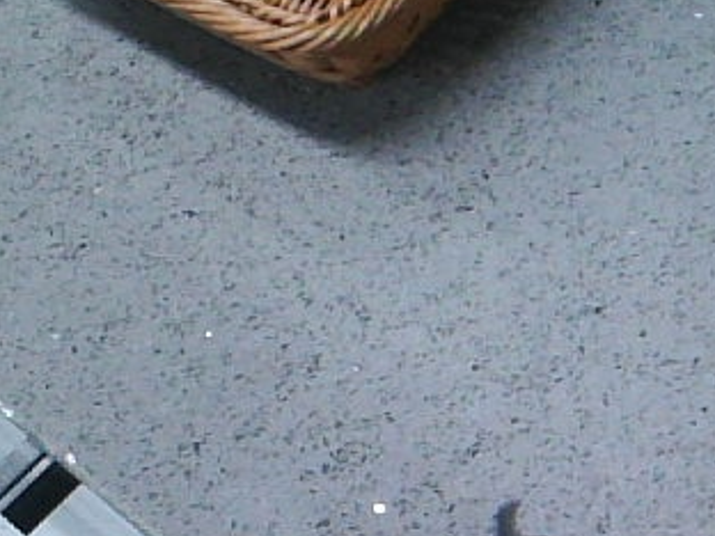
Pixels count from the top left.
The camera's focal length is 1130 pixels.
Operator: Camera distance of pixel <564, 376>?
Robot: about 0.364m
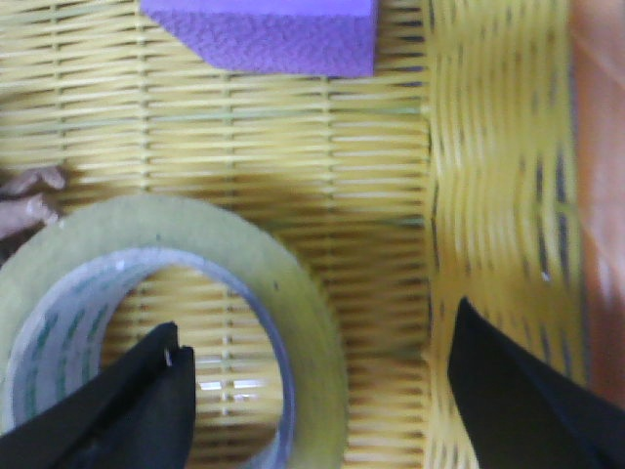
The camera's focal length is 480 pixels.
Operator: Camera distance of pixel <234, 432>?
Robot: about 0.179m
